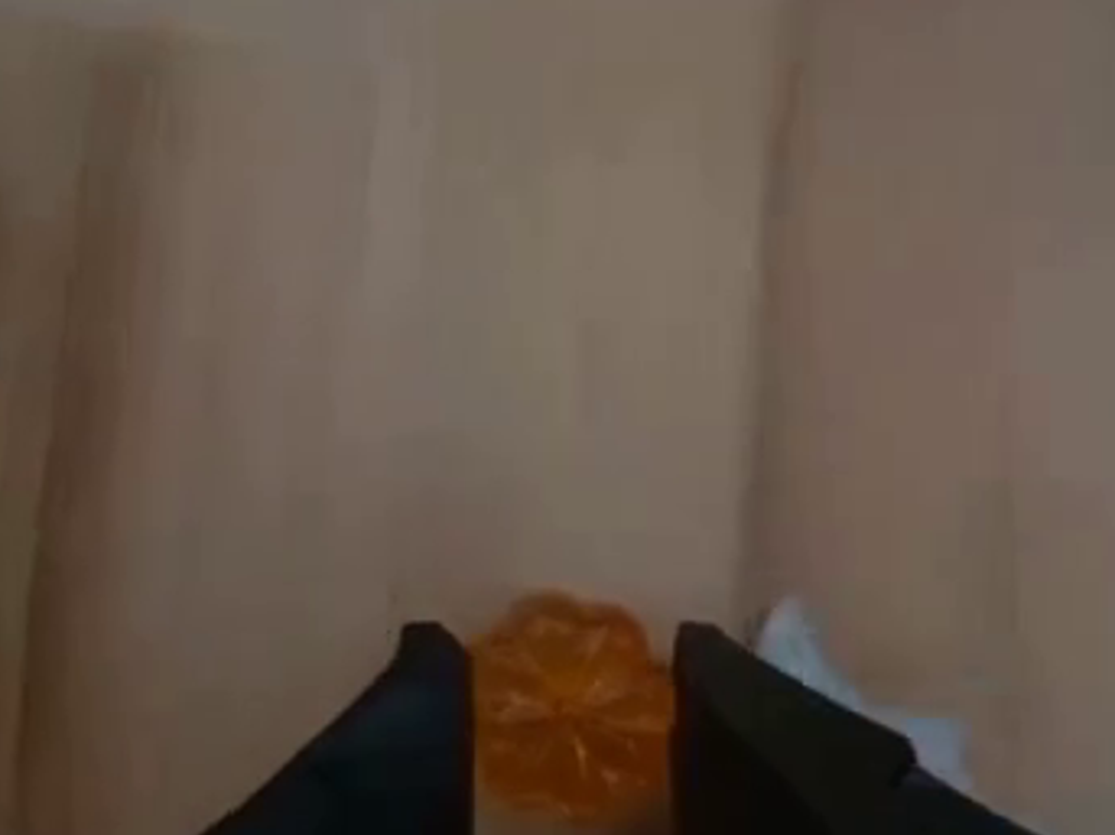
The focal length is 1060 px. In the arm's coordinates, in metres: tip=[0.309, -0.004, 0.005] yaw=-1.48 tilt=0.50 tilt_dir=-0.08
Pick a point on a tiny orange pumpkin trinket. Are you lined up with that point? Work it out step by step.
Tiny orange pumpkin trinket: pixel (567, 674)
Spot straight below the gripper: (596, 683)
Offset right in the picture ≈ -0.003 m
Offset up in the picture ≈ 0.001 m
Picture right, in the arm's axes = (cos(yaw), sin(yaw)) = (cos(-1.48), sin(-1.48)) = (0.091, -0.996)
Picture up, in the arm's axes = (-sin(yaw), cos(yaw)) = (0.996, 0.091)
Move = offset right * picture right + offset up * picture up = -0.003 * (0.091, -0.996) + 0.001 * (0.996, 0.091) = (0.001, 0.003) m
New position = tip + move = (0.309, -0.004) + (0.001, 0.003) = (0.310, -0.001) m
Distance to move = sqrt(0.001^2 + 0.003^2) = 0.003 m
Lined up (within 0.02 m)? 0.003 < 0.02, so yes
